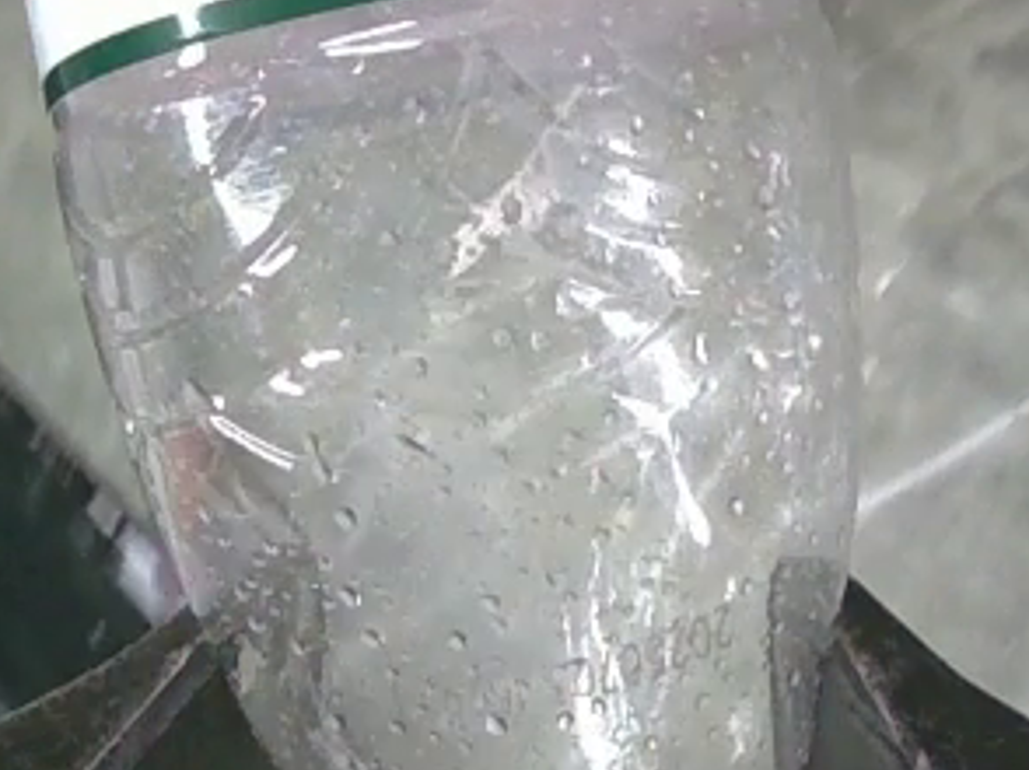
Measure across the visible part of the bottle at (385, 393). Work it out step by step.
Actual span: about 5.4 cm
Edges: (126, 436), (851, 317)
Apparent span = sqrt((851 - 126)^2 + (436 - 317)^2) = 735 px
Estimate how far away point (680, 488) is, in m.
0.104
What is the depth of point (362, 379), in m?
0.100
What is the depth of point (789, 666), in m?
0.111
